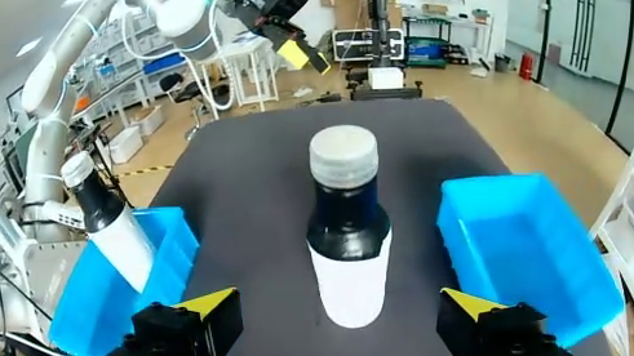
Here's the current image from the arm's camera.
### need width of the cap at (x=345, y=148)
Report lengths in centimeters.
Around 3.8 centimeters.

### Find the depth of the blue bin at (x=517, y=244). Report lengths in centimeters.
Around 31.4 centimeters.

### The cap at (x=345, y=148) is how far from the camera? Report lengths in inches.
Around 5.9 inches.

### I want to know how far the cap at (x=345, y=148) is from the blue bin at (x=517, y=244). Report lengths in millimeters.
Around 292 millimeters.

